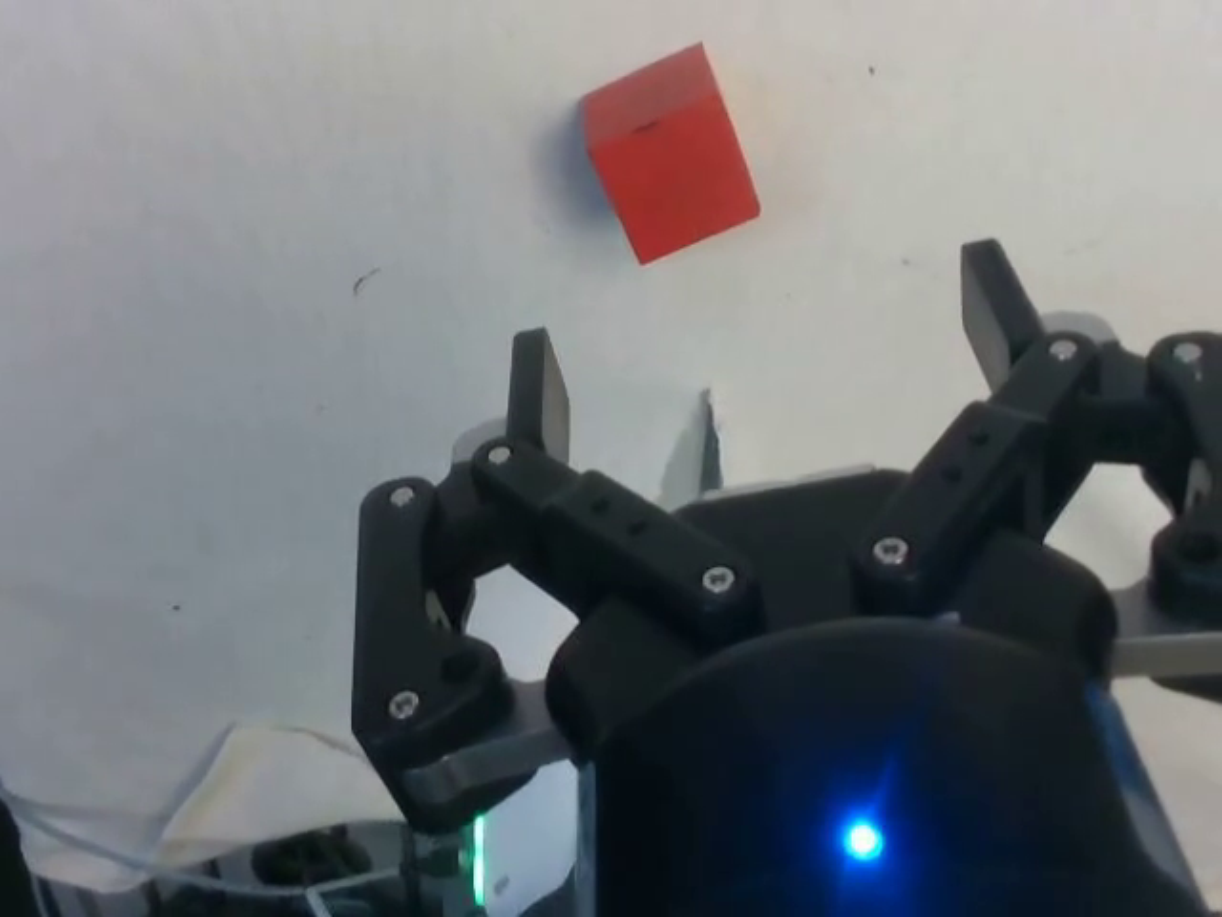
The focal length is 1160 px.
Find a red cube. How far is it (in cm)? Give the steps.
Position in the image: (663, 148)
Edges: (634, 73), (705, 238)
Span in the image = √((705 - 634)² + (238 - 73)²) = 180 px
Physical span ≈ 6.6 cm
Distance = focal length · physical span / span in the image = 1160 · 6.6 / 180 = 42.5 cm
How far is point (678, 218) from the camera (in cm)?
41.6
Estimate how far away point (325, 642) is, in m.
0.608
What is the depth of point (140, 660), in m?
0.608
